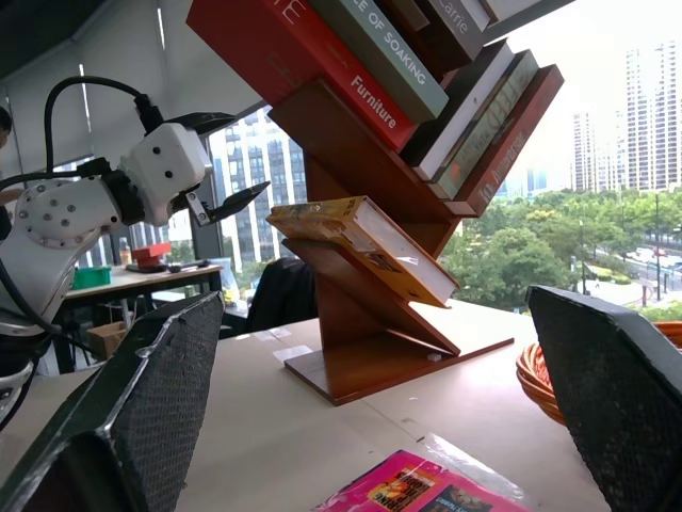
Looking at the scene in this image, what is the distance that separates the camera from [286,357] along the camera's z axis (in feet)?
1.991

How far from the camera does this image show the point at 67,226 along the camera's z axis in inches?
12.58

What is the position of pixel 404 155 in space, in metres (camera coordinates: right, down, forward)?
(0.079, -0.117, 0.484)

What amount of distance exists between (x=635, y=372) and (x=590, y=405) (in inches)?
0.58

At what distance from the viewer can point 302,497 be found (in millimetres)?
309

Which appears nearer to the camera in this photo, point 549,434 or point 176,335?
point 176,335

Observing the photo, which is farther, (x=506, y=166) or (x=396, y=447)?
(x=506, y=166)

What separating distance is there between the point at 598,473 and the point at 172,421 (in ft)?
0.245

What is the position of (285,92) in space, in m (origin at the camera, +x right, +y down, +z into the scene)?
(-0.058, -0.191, 0.488)

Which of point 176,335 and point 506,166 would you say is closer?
point 176,335

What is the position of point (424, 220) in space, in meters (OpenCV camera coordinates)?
(0.112, -0.046, 0.532)

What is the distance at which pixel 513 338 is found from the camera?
0.545 m

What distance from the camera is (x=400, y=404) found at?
16.92 inches

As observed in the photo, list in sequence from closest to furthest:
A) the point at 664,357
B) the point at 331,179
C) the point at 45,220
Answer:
the point at 664,357, the point at 45,220, the point at 331,179

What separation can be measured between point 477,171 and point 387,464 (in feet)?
1.061

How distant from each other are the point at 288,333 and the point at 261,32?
18.41 inches

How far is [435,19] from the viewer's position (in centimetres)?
43.3

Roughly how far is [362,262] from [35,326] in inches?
11.45

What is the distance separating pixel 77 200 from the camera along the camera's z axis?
320 millimetres

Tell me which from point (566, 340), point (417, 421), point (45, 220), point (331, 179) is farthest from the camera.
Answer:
point (331, 179)

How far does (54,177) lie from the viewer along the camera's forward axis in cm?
32.8

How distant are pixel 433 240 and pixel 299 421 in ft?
0.824

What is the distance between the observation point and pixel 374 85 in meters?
0.443
